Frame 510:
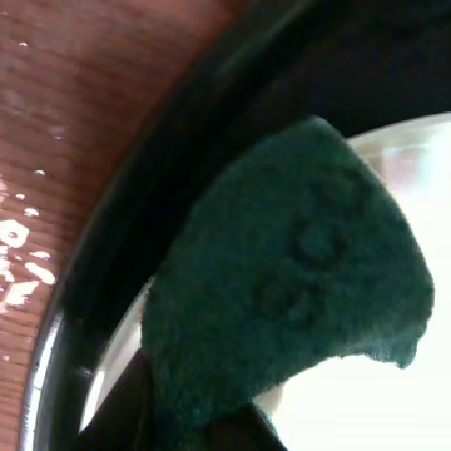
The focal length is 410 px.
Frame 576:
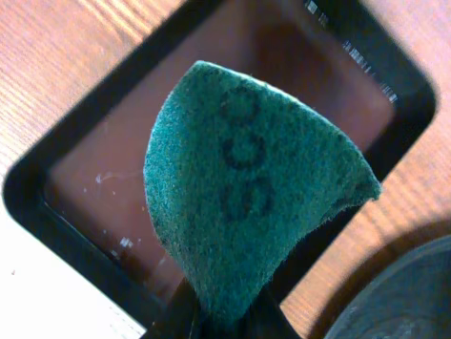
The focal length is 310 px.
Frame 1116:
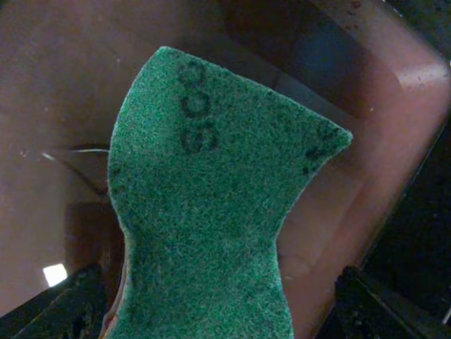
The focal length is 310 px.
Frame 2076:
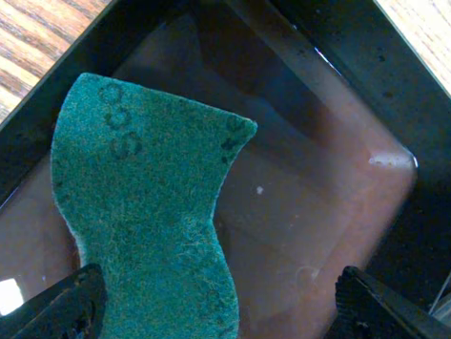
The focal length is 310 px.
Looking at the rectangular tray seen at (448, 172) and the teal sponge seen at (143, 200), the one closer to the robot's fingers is the teal sponge.
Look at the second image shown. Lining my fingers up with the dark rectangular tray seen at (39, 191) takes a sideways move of five inches left.
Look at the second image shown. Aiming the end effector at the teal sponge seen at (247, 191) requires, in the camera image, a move up.
